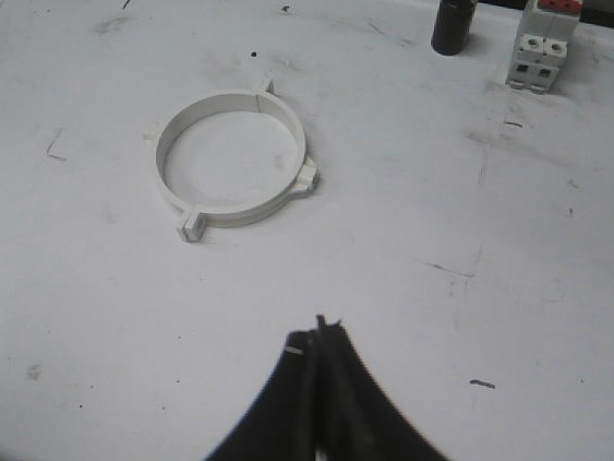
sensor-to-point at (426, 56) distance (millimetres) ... 479
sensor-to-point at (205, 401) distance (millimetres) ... 346
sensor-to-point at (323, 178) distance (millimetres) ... 424
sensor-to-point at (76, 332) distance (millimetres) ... 371
